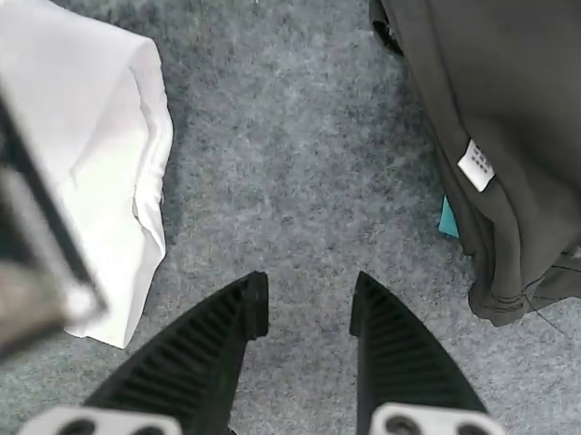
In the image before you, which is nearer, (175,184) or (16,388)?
(175,184)

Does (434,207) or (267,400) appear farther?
(267,400)

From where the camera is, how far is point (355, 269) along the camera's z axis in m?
0.213

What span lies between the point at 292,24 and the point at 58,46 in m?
0.093

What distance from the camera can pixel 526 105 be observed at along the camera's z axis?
141 mm

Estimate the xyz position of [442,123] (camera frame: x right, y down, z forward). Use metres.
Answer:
(0.055, -0.034, 0.153)

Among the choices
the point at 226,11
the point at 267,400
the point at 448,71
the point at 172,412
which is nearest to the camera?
the point at 172,412

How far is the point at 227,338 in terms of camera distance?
0.102 meters

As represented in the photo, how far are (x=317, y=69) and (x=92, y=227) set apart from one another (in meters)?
0.122

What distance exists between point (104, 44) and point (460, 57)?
0.131 meters

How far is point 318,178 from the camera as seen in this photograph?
19.9 centimetres

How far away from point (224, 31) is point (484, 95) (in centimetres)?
10.7

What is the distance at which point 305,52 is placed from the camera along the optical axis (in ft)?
0.602

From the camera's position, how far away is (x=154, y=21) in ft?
0.582

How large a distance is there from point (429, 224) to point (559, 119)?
0.081m

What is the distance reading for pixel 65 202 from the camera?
0.187 m

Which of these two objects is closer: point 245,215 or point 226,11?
point 226,11

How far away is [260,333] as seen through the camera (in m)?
0.125

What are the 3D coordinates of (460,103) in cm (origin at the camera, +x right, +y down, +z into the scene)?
(6.0, -4.1, 14.9)

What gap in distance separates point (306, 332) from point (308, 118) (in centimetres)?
11.0

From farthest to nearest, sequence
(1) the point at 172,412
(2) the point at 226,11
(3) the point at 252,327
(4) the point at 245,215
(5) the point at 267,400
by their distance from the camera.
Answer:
(5) the point at 267,400 → (4) the point at 245,215 → (2) the point at 226,11 → (3) the point at 252,327 → (1) the point at 172,412

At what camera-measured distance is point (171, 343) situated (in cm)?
9.7

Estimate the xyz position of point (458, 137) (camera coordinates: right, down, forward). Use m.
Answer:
(0.061, -0.029, 0.152)
